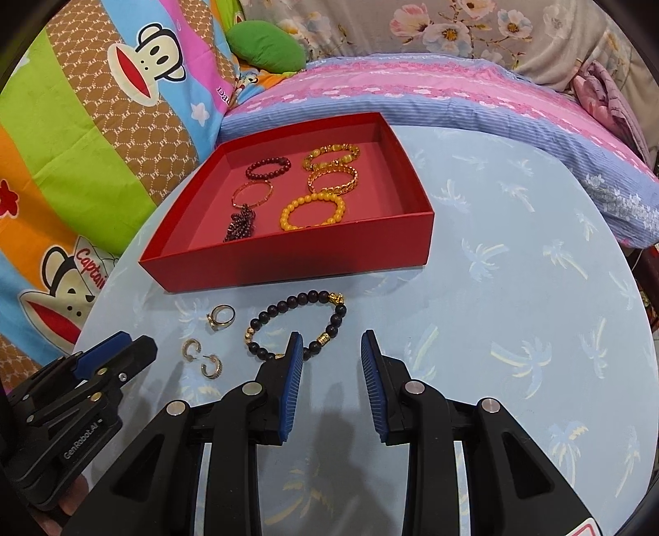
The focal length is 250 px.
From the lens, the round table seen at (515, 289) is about 16 cm away.
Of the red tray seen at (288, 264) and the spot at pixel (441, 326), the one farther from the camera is the red tray seen at (288, 264).
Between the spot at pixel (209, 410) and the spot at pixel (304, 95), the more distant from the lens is the spot at pixel (304, 95).
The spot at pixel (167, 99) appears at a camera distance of 32 cm.
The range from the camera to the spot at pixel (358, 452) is 12 cm.
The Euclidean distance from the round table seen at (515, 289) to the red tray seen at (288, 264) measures 17 cm.
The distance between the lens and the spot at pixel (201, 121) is 41 cm.
